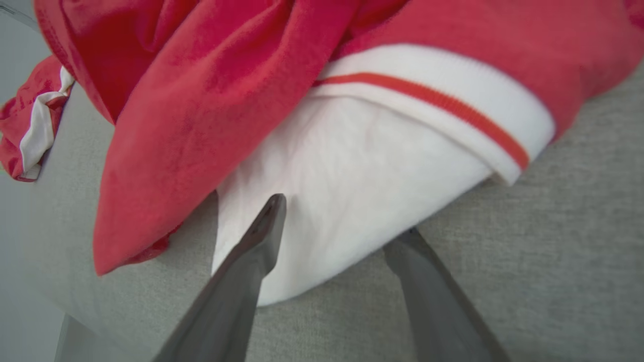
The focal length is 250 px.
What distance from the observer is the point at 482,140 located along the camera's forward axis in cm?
6.4

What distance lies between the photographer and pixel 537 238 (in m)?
0.08

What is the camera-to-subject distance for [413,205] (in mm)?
74

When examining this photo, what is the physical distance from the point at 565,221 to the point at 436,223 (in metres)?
0.04

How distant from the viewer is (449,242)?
0.288 feet

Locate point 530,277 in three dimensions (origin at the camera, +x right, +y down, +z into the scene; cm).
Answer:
(6.6, 3.1, 7.6)

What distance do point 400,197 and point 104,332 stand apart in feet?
0.89

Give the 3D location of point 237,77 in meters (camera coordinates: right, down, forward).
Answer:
(-0.033, -0.040, 0.096)

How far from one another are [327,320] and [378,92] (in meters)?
0.09

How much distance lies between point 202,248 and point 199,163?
0.07m

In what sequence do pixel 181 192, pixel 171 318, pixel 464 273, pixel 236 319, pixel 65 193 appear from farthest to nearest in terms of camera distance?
pixel 65 193
pixel 171 318
pixel 181 192
pixel 464 273
pixel 236 319

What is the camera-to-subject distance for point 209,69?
9.4cm

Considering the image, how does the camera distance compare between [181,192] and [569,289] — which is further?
[181,192]

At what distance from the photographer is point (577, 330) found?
0.228 feet

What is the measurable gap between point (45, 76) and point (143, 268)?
0.40m

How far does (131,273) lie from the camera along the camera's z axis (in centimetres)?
17.8

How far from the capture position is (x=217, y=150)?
0.10 metres

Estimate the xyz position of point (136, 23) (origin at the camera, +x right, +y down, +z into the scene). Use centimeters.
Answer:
(-9.6, -8.1, 12.5)

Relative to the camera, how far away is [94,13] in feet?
0.38

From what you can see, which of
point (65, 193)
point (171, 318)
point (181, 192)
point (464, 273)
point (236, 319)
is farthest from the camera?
point (65, 193)

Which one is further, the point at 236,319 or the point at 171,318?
the point at 171,318
